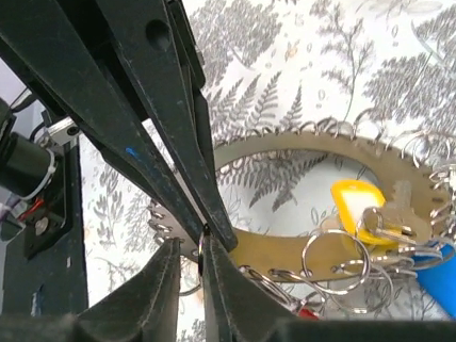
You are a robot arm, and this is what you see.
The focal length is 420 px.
To grab the small key at pixel (396, 214), should the gripper move toward the left or right side of the image? Answer in JSON.
=> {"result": "right"}
Measured horizontally, which side edge of the photo is a longer distance from the yellow key at pixel (354, 196): right or left? Answer in JSON.
=> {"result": "left"}
